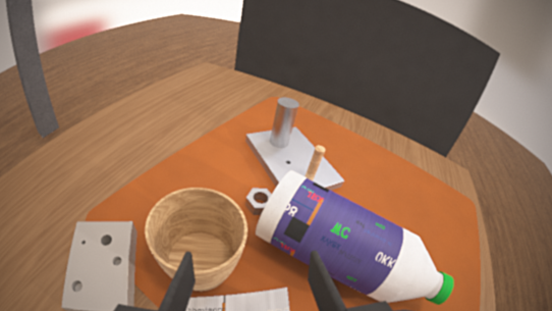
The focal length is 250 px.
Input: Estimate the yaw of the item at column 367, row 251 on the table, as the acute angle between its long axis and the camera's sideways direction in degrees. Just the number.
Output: 29
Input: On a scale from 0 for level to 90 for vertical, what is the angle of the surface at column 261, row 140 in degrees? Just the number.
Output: 0
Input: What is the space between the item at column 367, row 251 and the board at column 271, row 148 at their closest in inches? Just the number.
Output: 0.3
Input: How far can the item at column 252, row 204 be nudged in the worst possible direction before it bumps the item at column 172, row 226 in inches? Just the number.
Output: 1.7
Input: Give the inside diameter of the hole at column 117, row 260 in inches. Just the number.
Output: 0.3
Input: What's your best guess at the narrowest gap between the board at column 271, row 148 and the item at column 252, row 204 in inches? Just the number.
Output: 0.7
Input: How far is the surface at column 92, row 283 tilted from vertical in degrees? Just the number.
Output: 90
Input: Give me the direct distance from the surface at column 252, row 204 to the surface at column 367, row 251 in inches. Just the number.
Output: 4.8
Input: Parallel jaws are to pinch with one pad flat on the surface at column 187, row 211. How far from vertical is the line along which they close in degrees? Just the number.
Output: 83
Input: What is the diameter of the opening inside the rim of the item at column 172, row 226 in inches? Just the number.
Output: 2.7
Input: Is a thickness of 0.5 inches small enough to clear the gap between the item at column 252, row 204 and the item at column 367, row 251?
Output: No
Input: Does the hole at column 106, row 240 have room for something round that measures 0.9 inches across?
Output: No
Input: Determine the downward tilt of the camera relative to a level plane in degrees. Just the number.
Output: 38
